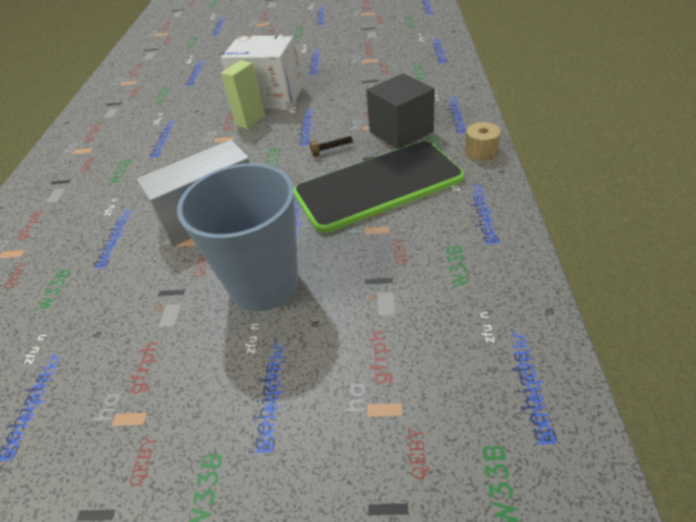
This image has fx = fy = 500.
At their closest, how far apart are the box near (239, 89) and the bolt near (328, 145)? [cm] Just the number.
9.1
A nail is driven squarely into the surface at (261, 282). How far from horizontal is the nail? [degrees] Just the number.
8
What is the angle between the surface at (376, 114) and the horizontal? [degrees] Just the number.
90
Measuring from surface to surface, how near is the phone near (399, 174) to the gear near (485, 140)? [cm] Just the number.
2.0
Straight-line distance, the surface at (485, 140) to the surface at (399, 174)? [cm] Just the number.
8.2
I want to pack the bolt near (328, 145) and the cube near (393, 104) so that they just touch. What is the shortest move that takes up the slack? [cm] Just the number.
2.7
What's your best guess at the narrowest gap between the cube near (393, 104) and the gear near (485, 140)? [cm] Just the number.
4.2
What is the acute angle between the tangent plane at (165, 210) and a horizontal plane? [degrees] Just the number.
90
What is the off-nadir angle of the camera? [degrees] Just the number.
45
